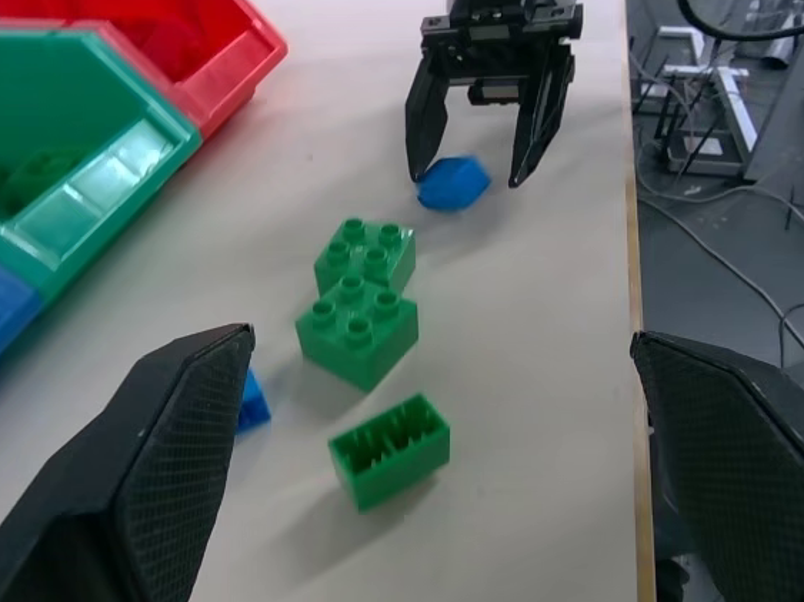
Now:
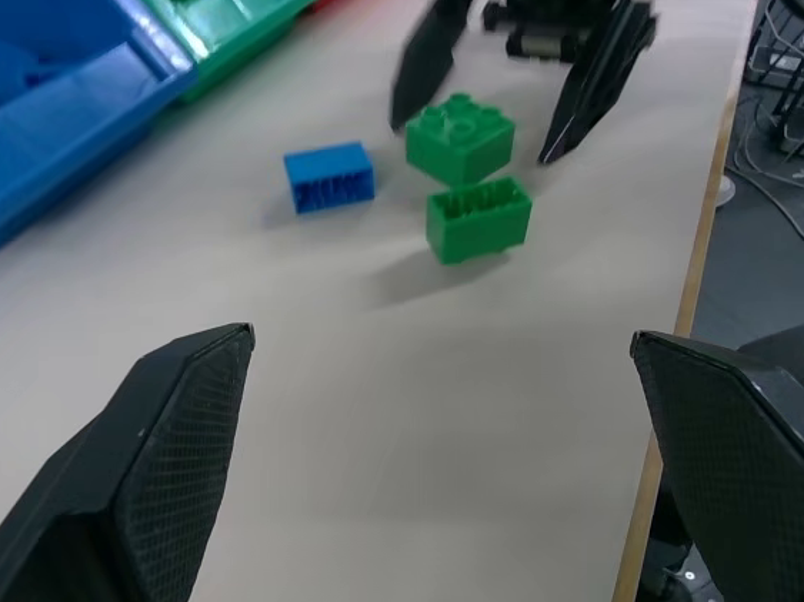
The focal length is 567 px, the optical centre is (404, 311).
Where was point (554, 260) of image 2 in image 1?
[488, 472]
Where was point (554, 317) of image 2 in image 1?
[501, 561]
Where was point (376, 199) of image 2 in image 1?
[274, 419]
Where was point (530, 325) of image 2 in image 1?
[475, 580]
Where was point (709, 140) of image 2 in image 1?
[621, 275]
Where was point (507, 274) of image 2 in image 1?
[438, 504]
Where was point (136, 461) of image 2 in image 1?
on the gripper
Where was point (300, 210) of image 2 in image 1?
hidden
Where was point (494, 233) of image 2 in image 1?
[415, 466]
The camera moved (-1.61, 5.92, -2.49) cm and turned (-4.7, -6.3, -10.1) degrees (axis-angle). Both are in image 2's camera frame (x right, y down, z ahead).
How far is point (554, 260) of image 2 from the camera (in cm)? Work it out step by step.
In image 1: (488, 472)
Lens distortion: small
With the camera's turn undone = (488, 472) rotated by (4.7, 6.3, 10.1) degrees = (525, 443)
Parallax in y = 443 - 260 = 183 px
Pixels from centre = 443 - 311 = 132 px
Depth = (focal length * move down - pixels from centre * move ahead) / parallax = (567 * 5.92 - 132 * (-2.49)) / 183 = (3356.64 - (-328.68)) / 183 = 3685.32 / 183 = 20.1 cm
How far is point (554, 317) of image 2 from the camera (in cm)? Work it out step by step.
In image 1: (501, 561)
Lens distortion: small
With the camera's turn undone = (501, 561) rotated by (4.7, 6.3, 10.1) degrees = (521, 530)
Parallax in y = 530 - 317 = 213 px
Pixels from centre = 530 - 311 = 219 px
Depth = (focal length * move down - pixels from centre * move ahead) / parallax = (567 * 5.92 - 219 * (-2.49)) / 213 = (3356.64 - (-545.31)) / 213 = 3901.95 / 213 = 18.3 cm
